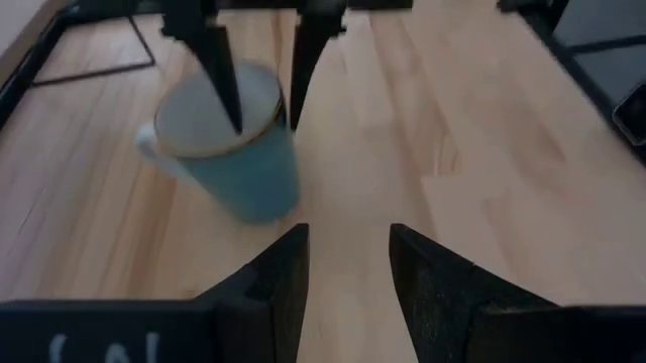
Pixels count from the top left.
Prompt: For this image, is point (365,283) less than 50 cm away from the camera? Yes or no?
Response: yes

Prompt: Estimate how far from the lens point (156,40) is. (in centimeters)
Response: 51.8 cm

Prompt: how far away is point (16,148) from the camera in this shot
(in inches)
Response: 16.2 in

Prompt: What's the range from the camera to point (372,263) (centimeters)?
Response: 27.3 cm

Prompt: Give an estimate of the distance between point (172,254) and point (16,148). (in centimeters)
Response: 29.6 cm

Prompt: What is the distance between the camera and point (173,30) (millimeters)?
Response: 179 mm

